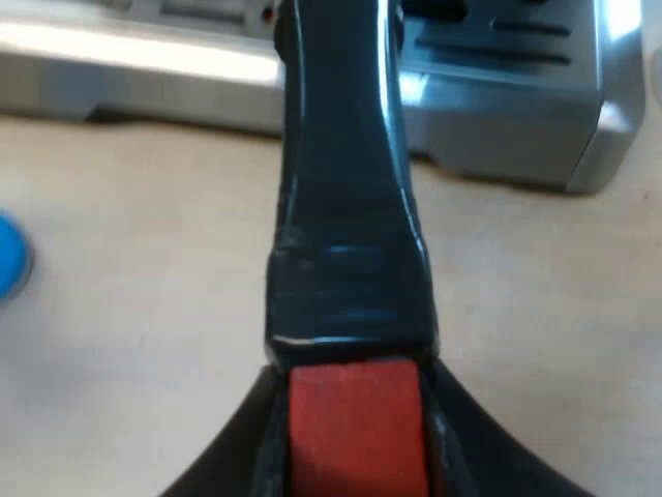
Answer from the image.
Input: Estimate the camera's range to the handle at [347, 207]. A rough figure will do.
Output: 4 in.
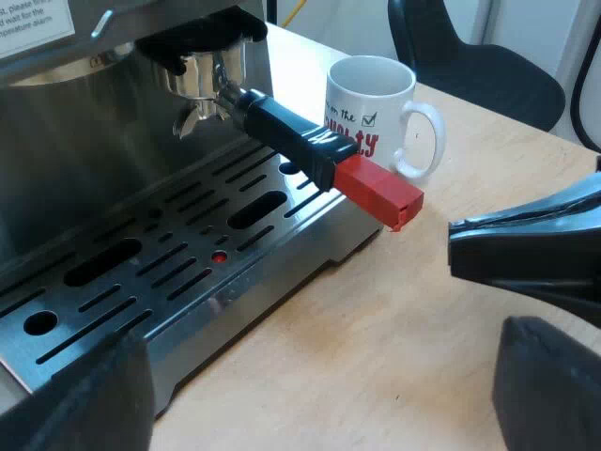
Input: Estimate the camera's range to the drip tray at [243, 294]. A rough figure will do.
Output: 15 in.
